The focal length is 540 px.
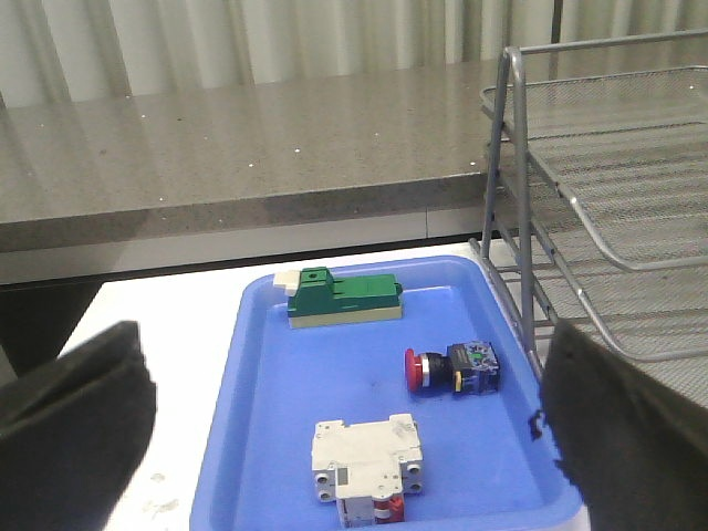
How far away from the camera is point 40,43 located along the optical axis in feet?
3.907

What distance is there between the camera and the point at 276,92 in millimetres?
1132

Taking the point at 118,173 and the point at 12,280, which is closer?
the point at 12,280

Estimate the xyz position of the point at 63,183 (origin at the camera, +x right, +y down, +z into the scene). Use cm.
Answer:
(-40.4, -8.0, 75.9)

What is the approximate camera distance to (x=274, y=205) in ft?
2.174

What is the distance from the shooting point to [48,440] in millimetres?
69

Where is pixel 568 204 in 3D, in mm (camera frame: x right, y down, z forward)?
(147, -25, 376)

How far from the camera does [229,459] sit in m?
0.412

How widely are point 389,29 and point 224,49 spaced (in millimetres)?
368

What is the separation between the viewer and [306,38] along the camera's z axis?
3.959 ft

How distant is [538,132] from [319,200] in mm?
261

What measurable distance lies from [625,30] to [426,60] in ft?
1.452

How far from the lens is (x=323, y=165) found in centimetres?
73.0

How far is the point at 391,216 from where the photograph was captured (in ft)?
2.232

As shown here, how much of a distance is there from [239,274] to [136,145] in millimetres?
354

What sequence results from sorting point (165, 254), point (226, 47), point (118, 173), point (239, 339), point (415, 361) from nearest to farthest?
1. point (415, 361)
2. point (239, 339)
3. point (165, 254)
4. point (118, 173)
5. point (226, 47)

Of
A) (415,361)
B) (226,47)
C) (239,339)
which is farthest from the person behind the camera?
(226,47)

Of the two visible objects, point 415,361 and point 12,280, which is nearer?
point 415,361

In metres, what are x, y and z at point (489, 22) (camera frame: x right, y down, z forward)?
(0.294, -0.477, 1.194)

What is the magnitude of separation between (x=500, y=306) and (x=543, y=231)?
13.3 centimetres

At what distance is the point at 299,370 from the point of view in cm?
51.7

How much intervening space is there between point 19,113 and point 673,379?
4.182 feet

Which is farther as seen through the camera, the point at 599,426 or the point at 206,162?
the point at 206,162
